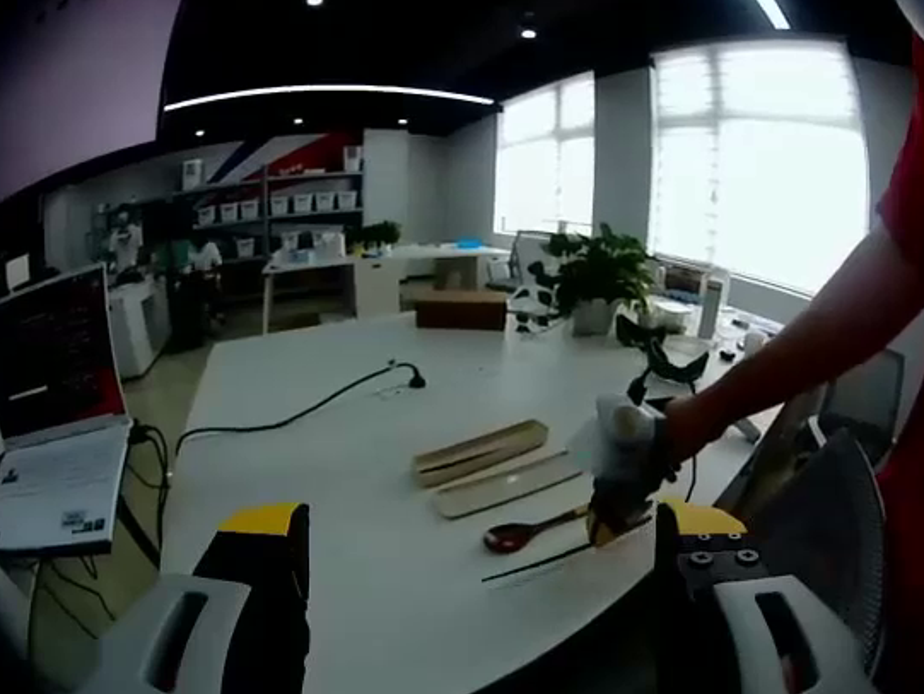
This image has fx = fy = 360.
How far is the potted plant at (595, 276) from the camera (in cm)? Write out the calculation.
Real size ≈ 30.2 cm
Endpoints: (555, 236), (620, 301)
Apparent size = sqrt((620 - 555)^2 + (301 - 236)^2) = 92 px
Distance = focal length * real size / apparent size = 360 * 30.2 / 92 = 118.2 cm
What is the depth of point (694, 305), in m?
1.705
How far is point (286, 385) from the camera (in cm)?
74.3
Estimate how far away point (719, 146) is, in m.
2.092
